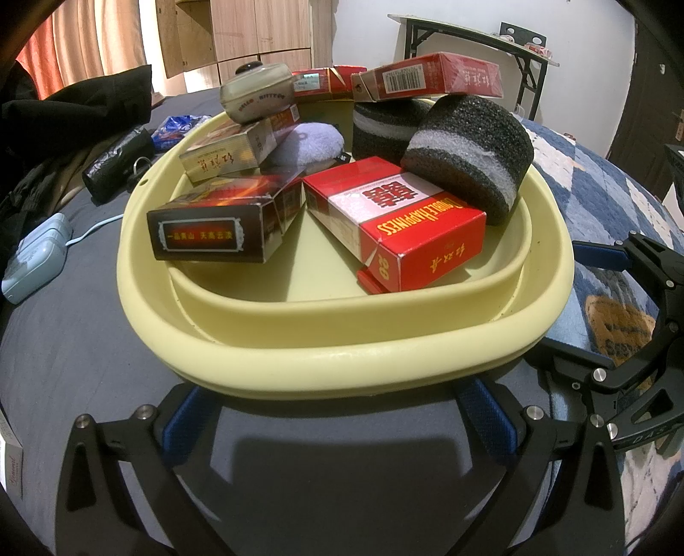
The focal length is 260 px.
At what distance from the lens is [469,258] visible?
4.42 inches

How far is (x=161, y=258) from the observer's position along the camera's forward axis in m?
0.097

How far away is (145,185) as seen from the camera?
135mm

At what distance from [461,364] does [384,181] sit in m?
0.101

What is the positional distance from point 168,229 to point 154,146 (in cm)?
21.3

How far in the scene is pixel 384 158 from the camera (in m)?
0.159

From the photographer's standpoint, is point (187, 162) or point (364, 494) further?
point (187, 162)

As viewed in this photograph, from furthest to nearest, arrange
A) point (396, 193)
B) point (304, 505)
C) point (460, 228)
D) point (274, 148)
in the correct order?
point (274, 148), point (396, 193), point (460, 228), point (304, 505)

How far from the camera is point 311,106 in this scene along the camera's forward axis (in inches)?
6.77

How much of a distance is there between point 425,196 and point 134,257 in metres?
0.147

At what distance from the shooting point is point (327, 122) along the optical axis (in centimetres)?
18.2

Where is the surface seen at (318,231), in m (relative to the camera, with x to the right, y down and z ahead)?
(-0.008, -0.033, 0.148)

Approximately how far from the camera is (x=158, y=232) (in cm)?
9.0

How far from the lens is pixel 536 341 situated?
7.5 centimetres

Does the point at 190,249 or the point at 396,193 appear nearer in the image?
the point at 190,249

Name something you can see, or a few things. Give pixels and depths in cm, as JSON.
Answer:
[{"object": "red carton", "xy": [397, 222], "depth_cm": 10.5}, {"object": "dark box", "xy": [222, 222], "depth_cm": 8.7}, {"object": "black foam block", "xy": [470, 154], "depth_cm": 9.3}]

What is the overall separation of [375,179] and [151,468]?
0.513ft

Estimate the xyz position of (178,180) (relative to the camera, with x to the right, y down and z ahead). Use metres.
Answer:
(-0.103, -0.072, 0.140)
